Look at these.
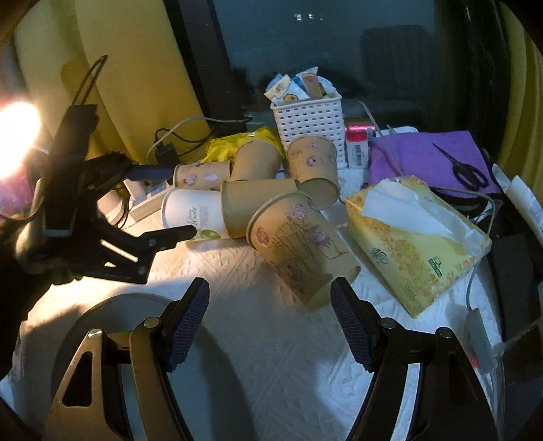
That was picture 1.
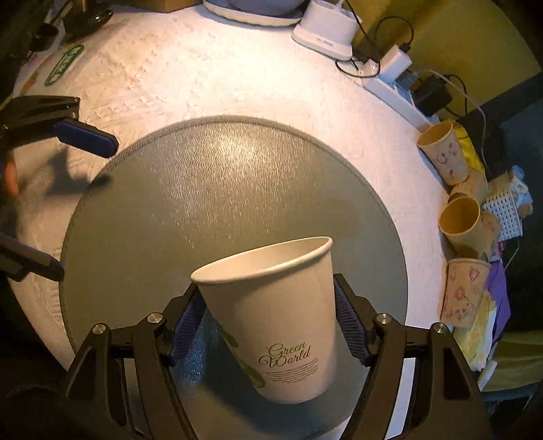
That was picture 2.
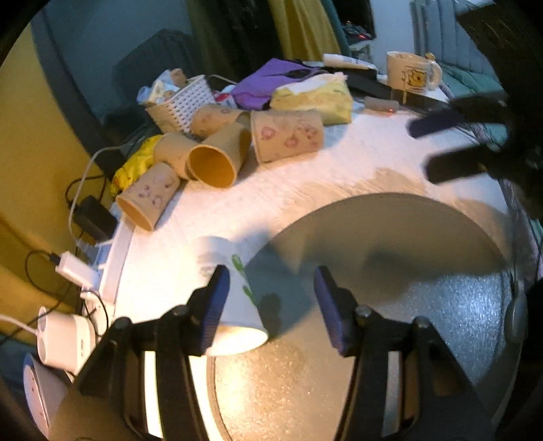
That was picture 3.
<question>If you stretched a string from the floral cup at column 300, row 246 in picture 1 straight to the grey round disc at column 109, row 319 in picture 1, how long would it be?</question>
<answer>Approximately 24.7 cm.</answer>
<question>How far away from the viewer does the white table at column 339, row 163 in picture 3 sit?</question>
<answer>Roughly 24.1 cm from the viewpoint.</answer>
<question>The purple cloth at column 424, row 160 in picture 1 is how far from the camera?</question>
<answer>The camera is 22.6 cm from the purple cloth at column 424, row 160 in picture 1.</answer>
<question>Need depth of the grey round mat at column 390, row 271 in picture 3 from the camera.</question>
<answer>The camera is 15.0 cm from the grey round mat at column 390, row 271 in picture 3.</answer>
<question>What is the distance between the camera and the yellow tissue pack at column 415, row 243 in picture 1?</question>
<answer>About 12.7 cm.</answer>
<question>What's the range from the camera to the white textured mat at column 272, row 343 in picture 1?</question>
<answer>Depth: 15.8 cm.</answer>
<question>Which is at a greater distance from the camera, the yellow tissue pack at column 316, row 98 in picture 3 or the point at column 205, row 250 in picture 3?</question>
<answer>It's the yellow tissue pack at column 316, row 98 in picture 3.</answer>
